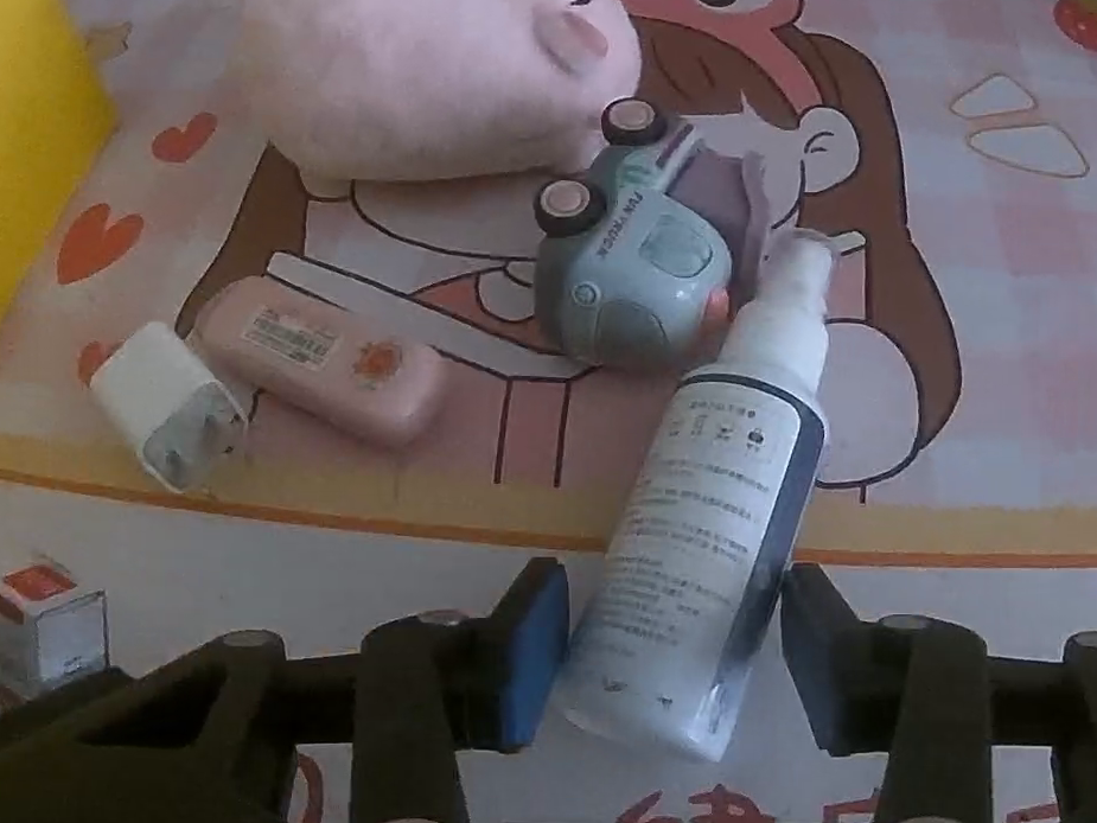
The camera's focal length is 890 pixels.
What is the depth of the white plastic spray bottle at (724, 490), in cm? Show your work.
Actual size ≈ 2.8 cm
Edges: (644, 463), (802, 517)
Size in pixels = √((802 - 644)² + (517 - 463)²) = 167 px
Depth = focal length × actual size / size in pixels = 890 × 2.8 / 167 = 14.9 cm
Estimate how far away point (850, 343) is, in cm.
21.5
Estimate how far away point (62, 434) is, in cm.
20.2
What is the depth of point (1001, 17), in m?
0.293
